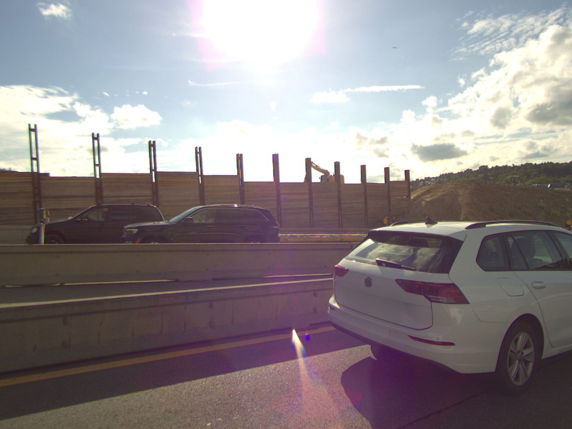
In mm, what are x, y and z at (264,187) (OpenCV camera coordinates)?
(-1634, -1991, 27840)

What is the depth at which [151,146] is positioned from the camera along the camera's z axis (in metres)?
23.4

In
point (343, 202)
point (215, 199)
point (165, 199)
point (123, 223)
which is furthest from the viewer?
point (343, 202)

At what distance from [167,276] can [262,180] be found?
19943mm

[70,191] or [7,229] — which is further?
[70,191]

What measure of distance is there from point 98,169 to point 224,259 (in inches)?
656

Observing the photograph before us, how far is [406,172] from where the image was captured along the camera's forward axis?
3695cm

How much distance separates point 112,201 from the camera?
867 inches

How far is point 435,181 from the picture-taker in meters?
43.7

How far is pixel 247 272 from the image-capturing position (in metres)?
8.67

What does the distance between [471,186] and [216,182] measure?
27247 mm

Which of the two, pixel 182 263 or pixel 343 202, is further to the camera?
pixel 343 202

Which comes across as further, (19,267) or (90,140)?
(90,140)

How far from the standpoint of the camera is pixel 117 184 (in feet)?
72.9

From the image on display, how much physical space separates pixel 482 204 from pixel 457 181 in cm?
596

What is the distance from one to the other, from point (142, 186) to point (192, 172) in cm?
340

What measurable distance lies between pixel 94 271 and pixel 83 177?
1601 centimetres

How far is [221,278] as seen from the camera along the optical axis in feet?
27.3

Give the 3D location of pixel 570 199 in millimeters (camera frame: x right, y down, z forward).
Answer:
(38444, -2016, 49447)

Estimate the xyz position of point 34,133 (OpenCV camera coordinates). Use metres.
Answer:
(-13.65, -4.22, 19.96)

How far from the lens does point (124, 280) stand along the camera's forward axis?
776 centimetres

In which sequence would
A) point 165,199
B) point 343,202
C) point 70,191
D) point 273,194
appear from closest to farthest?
point 70,191, point 165,199, point 273,194, point 343,202

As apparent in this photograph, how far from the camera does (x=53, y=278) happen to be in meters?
7.27
